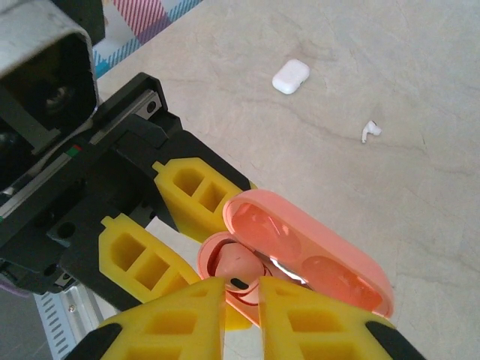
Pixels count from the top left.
Which side of the image would the white earbud move toward on its way to the lid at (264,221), the left or the right?
[A] right
[B] left
Answer: B
Can you tell whether the white earbud is farther from the camera or closer to it than the lid?
[A] closer
[B] farther
Answer: B
relative to the white earbud, is the lid down or up in the photo
[A] up
[B] down
Answer: B
